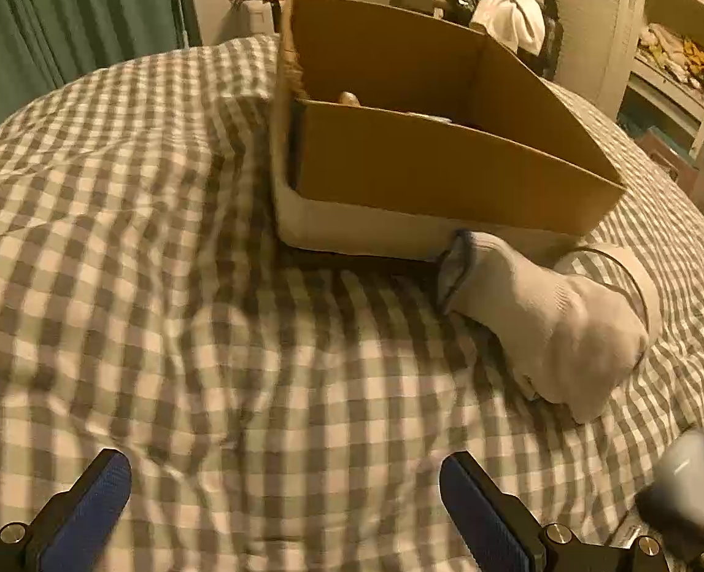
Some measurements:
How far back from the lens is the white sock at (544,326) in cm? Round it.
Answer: 17
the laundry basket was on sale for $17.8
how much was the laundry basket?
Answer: $17.8
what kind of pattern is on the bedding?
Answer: a checkered pattern
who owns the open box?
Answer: can't tell from the photo
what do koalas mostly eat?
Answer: koalas mostly eat eucalyptus leaves.
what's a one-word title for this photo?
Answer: bedroom
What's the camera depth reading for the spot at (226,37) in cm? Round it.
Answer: 174
